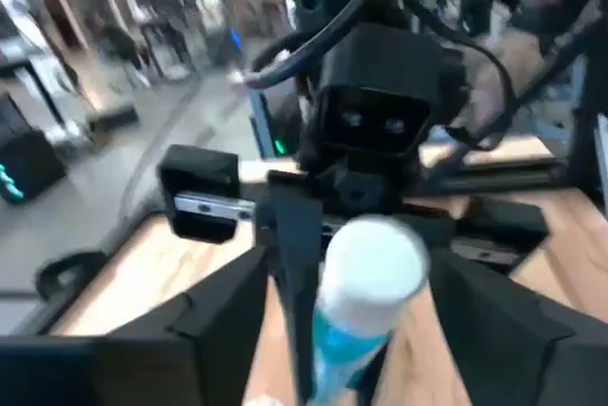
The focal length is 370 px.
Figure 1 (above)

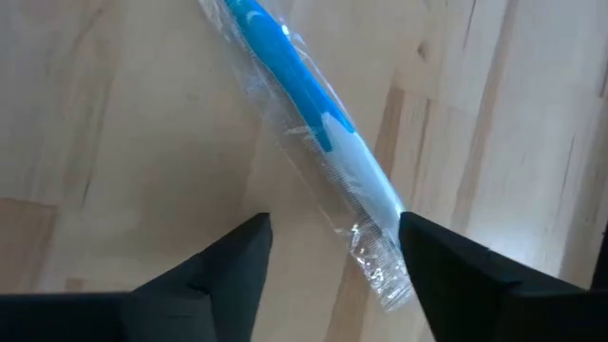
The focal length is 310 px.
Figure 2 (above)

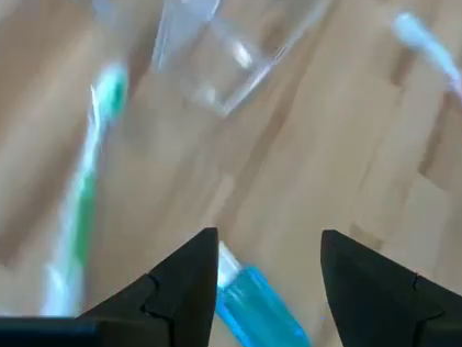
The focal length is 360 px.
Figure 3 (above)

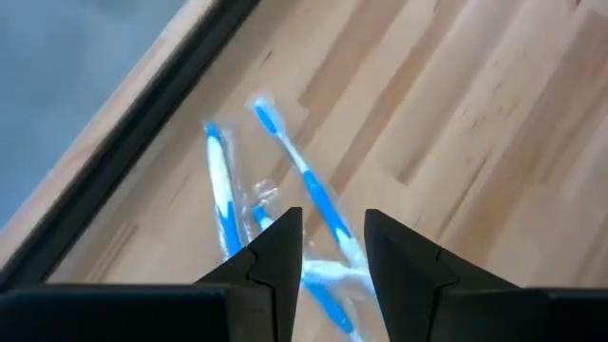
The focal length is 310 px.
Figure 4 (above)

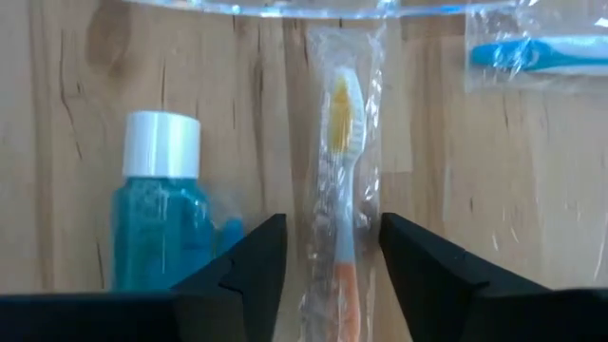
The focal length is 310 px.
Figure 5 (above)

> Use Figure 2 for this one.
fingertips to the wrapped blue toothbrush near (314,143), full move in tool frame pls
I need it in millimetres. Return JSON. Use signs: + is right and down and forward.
{"right_mm": -9, "down_mm": -28, "forward_mm": 3}
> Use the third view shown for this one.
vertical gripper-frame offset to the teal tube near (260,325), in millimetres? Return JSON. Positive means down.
{"down_mm": 109}
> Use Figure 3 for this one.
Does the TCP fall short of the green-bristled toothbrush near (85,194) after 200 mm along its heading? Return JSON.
{"result": false}
